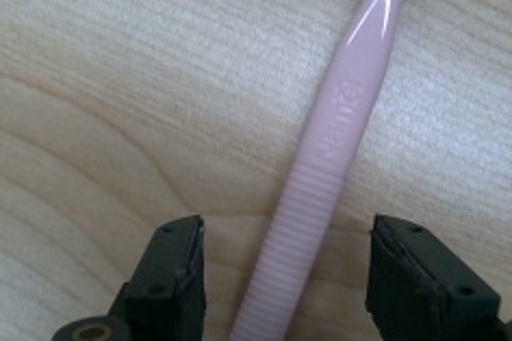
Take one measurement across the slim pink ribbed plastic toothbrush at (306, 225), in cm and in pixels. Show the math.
Actual size ≈ 1.3 cm
Edges: (276, 214), (325, 232)
Size in pixels = √((325 − 276)² + (232 − 214)²) = 52 px
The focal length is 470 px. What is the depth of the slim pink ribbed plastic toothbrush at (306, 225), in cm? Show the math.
Depth = focal length × actual size ÷ size in pixels = 470 × 1.3 ÷ 52 = 11.8 cm
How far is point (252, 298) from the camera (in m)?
0.119
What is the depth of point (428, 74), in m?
0.113
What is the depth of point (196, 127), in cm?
11.9
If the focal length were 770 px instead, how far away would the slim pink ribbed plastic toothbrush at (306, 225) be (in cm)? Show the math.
Depth = focal length × actual size ÷ size in pixels = 770 × 1.3 ÷ 52 = 19.2 cm
